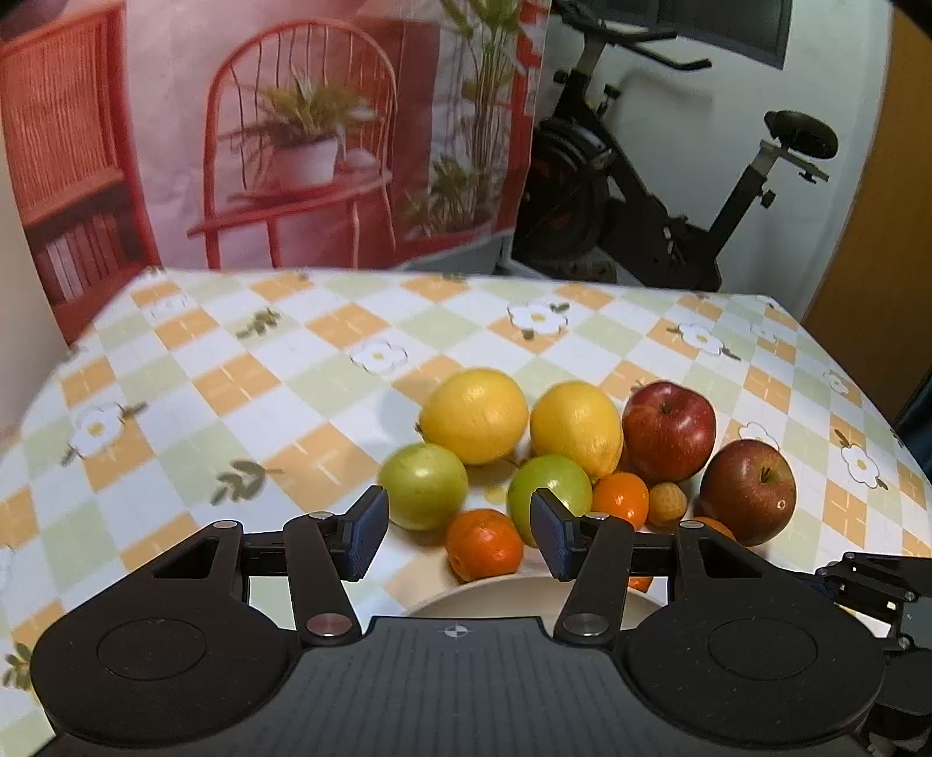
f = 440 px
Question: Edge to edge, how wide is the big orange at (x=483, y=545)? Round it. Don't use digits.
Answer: four centimetres

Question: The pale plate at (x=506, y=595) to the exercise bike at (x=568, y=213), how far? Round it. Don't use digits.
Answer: one hundred twenty-nine centimetres

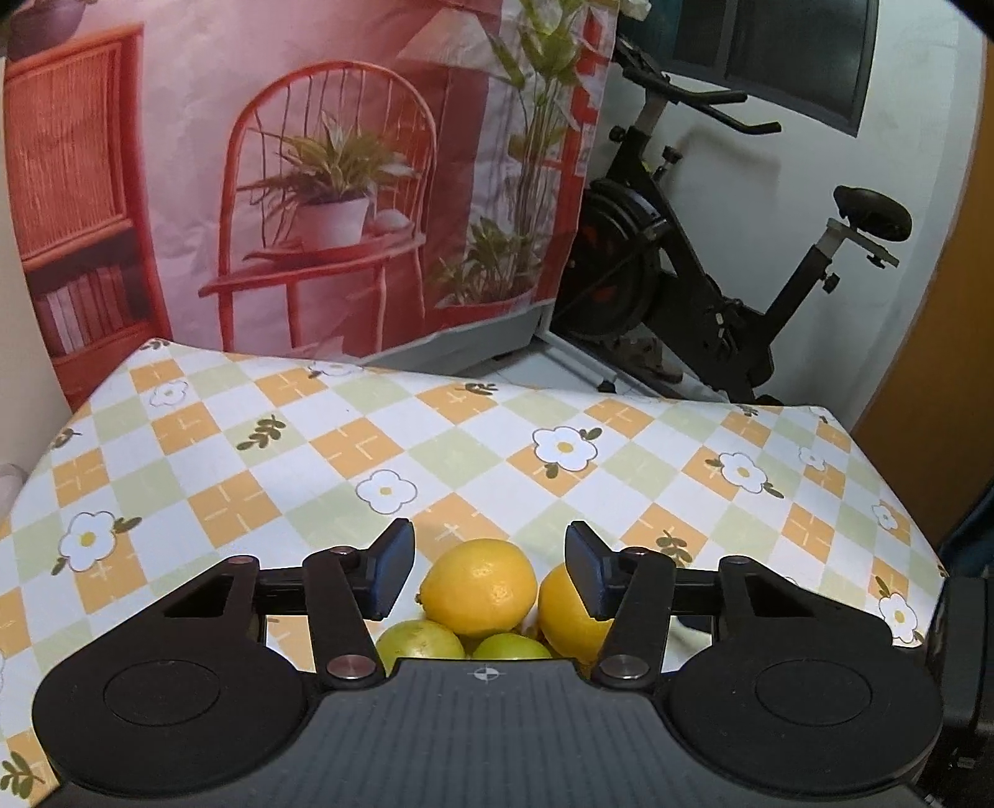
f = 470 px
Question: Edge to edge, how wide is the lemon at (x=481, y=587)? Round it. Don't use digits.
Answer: six centimetres

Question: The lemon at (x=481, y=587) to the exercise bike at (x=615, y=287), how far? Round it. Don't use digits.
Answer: one hundred twenty-one centimetres

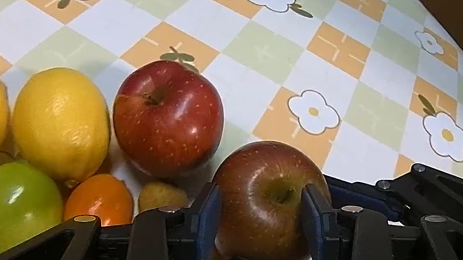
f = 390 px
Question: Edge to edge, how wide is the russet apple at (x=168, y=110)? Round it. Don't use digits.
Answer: six centimetres

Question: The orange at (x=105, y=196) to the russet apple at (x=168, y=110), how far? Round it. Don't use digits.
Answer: five centimetres

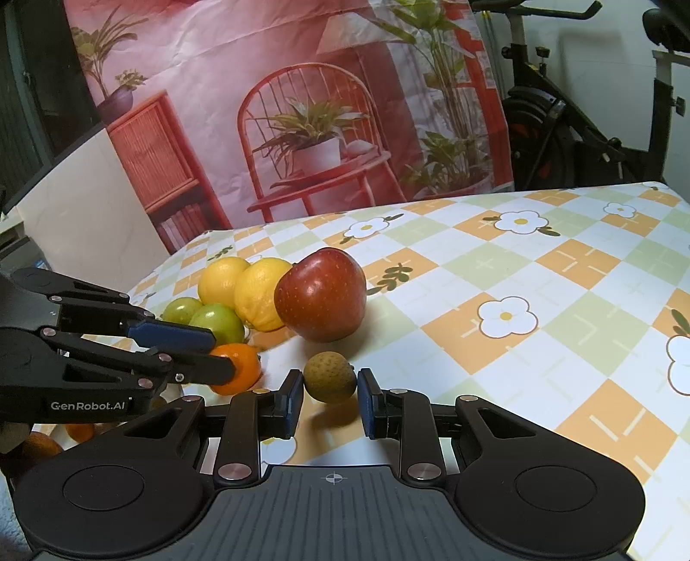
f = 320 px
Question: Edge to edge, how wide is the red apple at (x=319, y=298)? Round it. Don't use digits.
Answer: six centimetres

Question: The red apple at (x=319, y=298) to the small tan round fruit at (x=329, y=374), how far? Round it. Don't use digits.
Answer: six centimetres

